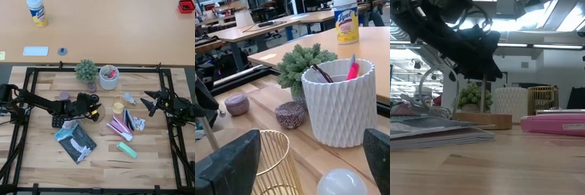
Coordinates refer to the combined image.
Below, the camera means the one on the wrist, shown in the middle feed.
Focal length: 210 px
From the lens, the white ribbed pen holder at (338,103) is about 30.2 centimetres away.
Measured along its longest side, the white ribbed pen holder at (338,103) is about 15.5 centimetres.
The physical width of the white ribbed pen holder at (338,103) comes out to 11.0 centimetres.
From the lens, the lightbulb at (342,194) is about 21.9 centimetres away.
